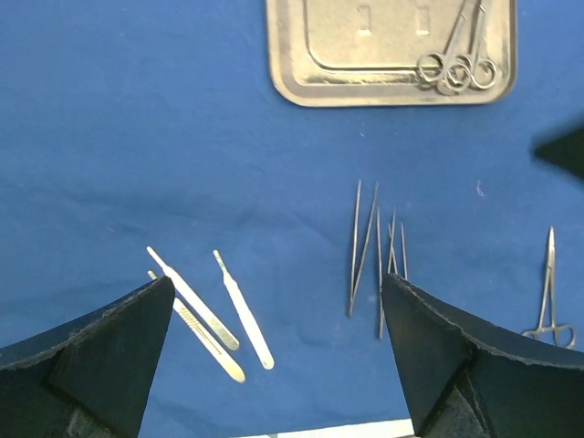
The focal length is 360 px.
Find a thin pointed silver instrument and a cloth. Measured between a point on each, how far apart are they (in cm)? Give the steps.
Thin pointed silver instrument: at (225, 337), depth ≈ 33.4 cm
Cloth: at (149, 131), depth ≈ 31.1 cm
Difference in the image plane ≈ 19.8 cm
Depth difference = 33.4 − 31.1 = 2.3 cm
Distance = √(difference in the image plane² + depth difference²) = √(19.8² + 2.3²) = 19.9 cm
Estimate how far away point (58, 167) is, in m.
0.303
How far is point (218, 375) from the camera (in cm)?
33.6
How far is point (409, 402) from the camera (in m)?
0.117
